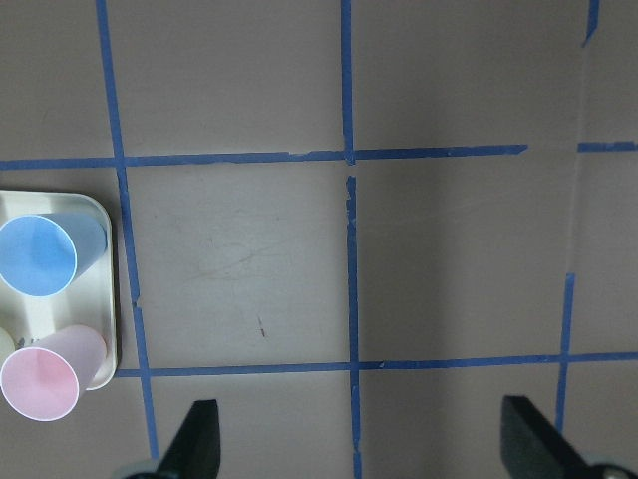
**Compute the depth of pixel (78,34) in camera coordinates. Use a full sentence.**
Pixel (78,34) has a depth from the camera of 44.5 centimeters.

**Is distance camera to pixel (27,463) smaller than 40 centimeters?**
Nope

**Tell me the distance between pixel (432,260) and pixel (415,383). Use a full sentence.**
The real-world distance between pixel (432,260) and pixel (415,383) is approximately 14.8 centimeters.

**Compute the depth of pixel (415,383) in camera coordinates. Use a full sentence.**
Judging by eye, pixel (415,383) is 53.3 centimeters from the camera.

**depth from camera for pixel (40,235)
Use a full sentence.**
The depth at pixel (40,235) is 47.1 centimeters.

